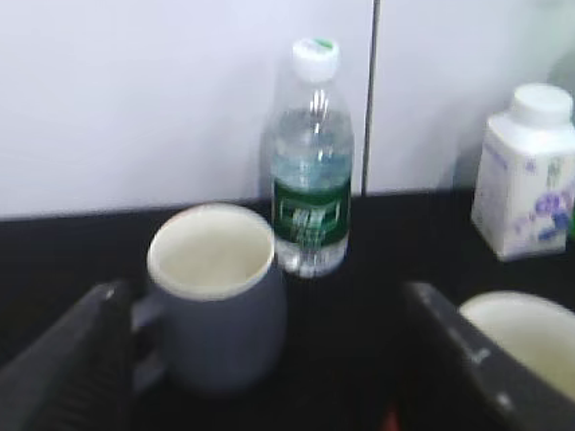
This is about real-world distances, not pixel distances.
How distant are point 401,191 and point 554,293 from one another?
15.4cm

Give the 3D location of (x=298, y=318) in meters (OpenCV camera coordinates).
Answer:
(0.008, 0.072, 0.473)

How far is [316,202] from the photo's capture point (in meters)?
0.47

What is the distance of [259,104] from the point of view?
0.53m

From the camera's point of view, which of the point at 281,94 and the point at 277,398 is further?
the point at 281,94

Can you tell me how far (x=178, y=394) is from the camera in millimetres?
419

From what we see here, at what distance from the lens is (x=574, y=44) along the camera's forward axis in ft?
1.75

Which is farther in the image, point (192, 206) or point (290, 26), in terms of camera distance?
point (192, 206)

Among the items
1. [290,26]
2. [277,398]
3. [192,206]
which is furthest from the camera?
[192,206]

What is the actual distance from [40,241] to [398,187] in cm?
31.0

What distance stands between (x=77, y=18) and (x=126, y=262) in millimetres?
192

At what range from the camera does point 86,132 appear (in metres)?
0.53

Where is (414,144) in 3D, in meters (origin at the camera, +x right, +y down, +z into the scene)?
(0.108, -0.061, 0.570)

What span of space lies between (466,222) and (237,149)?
0.20m

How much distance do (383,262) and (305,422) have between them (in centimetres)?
15.8

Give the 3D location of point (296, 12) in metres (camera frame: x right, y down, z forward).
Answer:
(0.007, -0.154, 0.491)

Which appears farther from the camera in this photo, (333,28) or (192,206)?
(192,206)

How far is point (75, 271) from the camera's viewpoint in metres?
0.51

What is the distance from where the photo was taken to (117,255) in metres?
0.53

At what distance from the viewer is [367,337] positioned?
1.503 ft

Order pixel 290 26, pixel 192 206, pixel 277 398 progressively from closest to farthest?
pixel 277 398 < pixel 290 26 < pixel 192 206

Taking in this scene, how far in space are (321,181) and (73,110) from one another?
0.702 ft

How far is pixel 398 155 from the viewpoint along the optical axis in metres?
0.57
